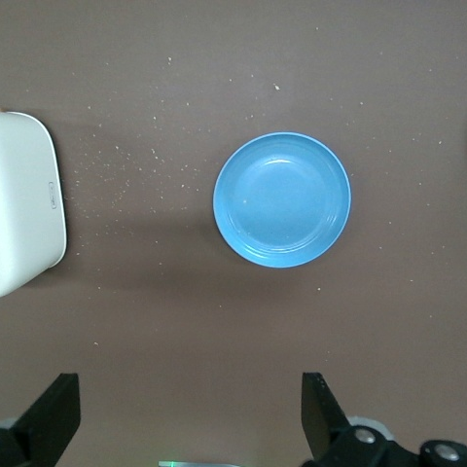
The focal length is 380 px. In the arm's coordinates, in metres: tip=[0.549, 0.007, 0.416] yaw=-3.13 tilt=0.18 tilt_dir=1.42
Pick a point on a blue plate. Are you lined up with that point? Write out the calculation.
Blue plate: at (281, 199)
Going straight down, the gripper lands at: (216, 207)
Gap right in the image ≈ 0.097 m
Gap up in the image ≈ 0.007 m
Image right, in the arm's axes = (cos(yaw), sin(yaw)) = (cos(-3.13), sin(-3.13)) = (-1.000, -0.012)
Image up, in the arm's axes = (-sin(yaw), cos(yaw)) = (0.012, -1.000)
Move = gap right × image right + gap up × image up = 0.097 × (-1.000, -0.012) + 0.007 × (0.012, -1.000) = (-0.097, -0.008) m
New position = tip + move = (0.549, 0.007) + (-0.097, -0.008) = (0.452, -0.001) m
Distance to move = √((-0.097)² + (-0.008)²) = 0.097 m
Lined up (within 0.02 m)? 0.097 ≥ 0.02, so no
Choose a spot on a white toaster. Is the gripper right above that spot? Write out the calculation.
White toaster: at (14, 210)
Going straight down, the gripper lands at: (216, 207)
Gap right in the image ≈ -0.230 m
Gap up in the image ≈ 0.023 m
Image right, in the arm's axes = (cos(yaw), sin(yaw)) = (cos(-3.13), sin(-3.13)) = (-1.000, -0.012)
Image up, in the arm's axes = (-sin(yaw), cos(yaw)) = (0.012, -1.000)
Move = gap right × image right + gap up × image up = -0.230 × (-1.000, -0.012) + 0.023 × (0.012, -1.000) = (0.230, -0.020) m
New position = tip + move = (0.549, 0.007) + (0.230, -0.020) = (0.779, -0.013) m
Distance to move = √(0.230² + (-0.020)²) = 0.231 m
Lined up (within 0.02 m)? 0.231 ≥ 0.02, so no
